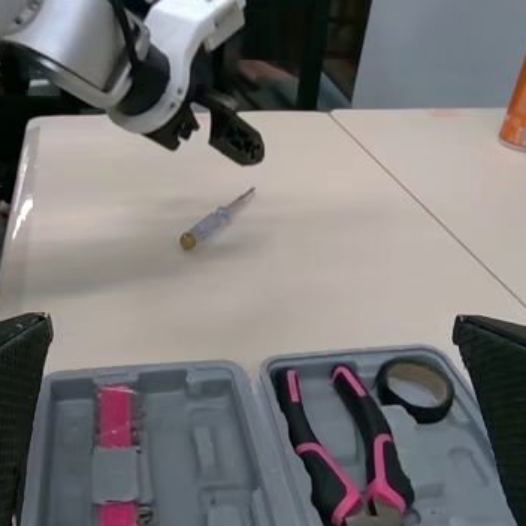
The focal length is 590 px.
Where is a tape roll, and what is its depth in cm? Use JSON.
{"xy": [402, 371], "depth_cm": 35.0}
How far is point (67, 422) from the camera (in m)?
0.326
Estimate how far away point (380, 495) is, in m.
0.274
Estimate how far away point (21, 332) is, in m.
0.089
